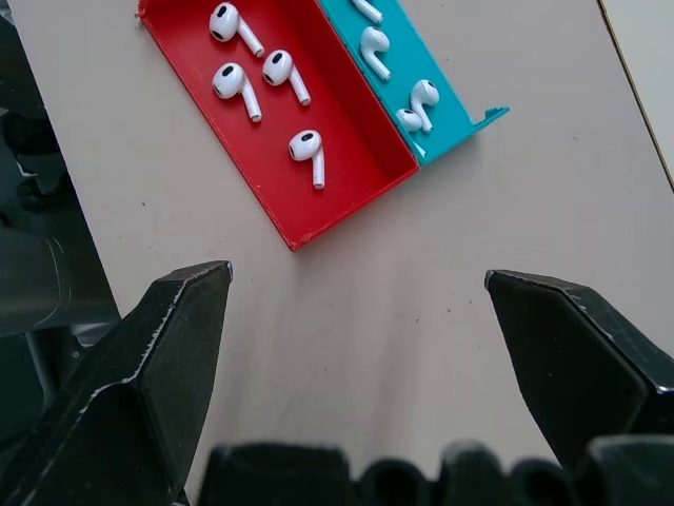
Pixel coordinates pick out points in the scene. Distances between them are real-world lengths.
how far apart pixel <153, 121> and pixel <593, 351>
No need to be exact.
8 inches

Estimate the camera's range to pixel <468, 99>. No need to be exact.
10 inches

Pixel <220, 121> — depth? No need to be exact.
8 inches

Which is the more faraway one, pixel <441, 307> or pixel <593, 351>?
Pixel <441, 307>

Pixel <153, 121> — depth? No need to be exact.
8 inches

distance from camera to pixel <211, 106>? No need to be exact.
8 inches

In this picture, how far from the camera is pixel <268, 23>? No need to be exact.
9 inches

